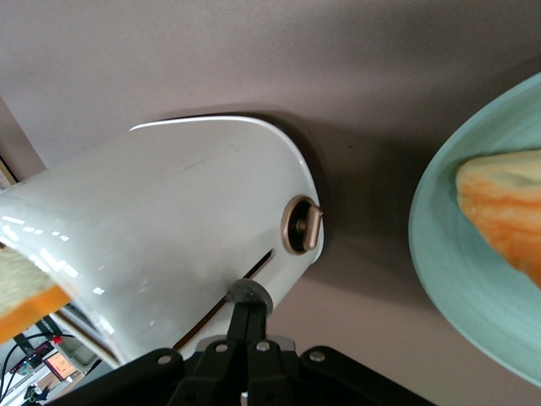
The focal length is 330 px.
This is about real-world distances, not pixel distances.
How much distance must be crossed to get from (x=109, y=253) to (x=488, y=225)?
171 mm

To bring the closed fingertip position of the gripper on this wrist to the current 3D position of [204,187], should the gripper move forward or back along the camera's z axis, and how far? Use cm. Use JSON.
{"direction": "forward", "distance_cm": 1.9}

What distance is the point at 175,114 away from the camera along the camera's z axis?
30.1 cm

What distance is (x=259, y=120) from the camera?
0.224 metres

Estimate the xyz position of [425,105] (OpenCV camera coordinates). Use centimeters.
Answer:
(8.1, -5.3, 17.4)

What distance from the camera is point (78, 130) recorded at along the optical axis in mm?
443

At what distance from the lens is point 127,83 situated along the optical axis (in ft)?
1.051

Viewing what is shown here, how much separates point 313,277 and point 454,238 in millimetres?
144

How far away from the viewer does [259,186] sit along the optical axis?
192 millimetres

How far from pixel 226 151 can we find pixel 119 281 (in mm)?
95

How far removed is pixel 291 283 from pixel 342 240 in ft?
0.199

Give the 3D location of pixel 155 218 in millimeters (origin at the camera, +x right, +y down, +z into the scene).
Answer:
(-56, 7, 153)

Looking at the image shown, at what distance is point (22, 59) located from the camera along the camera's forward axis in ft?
1.410

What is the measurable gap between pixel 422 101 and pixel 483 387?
23.2 centimetres

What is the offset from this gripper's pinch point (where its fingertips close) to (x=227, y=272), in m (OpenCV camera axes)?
(-0.014, -0.017, 0.014)

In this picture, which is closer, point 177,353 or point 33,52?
point 177,353

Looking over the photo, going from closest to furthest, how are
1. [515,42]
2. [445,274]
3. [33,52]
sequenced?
1. [515,42]
2. [445,274]
3. [33,52]

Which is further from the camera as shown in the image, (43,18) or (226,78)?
(43,18)

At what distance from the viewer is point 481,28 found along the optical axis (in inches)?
5.67

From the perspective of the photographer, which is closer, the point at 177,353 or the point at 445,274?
the point at 177,353

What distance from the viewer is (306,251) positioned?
0.713 feet

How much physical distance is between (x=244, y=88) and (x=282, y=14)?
2.36 inches

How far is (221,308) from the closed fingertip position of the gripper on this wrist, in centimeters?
2.1

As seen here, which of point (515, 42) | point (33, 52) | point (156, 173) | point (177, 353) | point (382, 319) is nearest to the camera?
point (177, 353)

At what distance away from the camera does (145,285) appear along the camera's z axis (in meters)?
0.140

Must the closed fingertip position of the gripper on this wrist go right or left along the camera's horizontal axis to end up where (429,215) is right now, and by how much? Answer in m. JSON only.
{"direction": "right", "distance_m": 0.099}

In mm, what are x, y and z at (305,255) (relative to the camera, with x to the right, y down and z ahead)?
(22, 36, 229)
